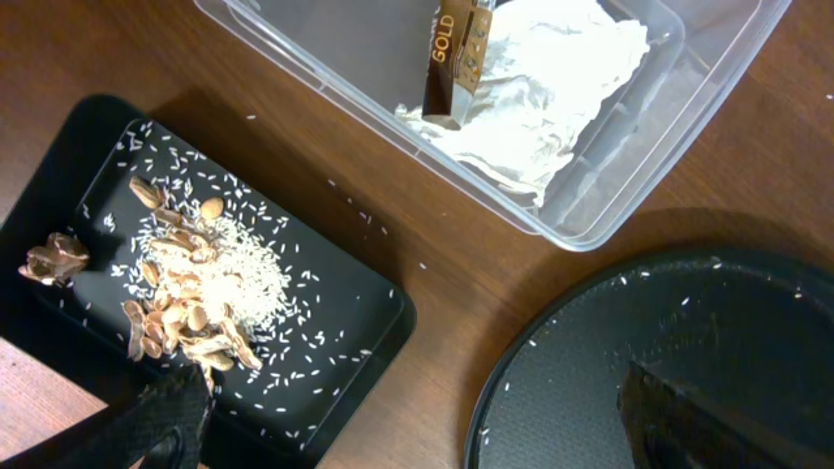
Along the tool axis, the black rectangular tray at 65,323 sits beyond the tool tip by 0.192 m.
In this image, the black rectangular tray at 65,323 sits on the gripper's left.
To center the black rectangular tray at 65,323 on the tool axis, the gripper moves 0.276 m left and 0.134 m down.
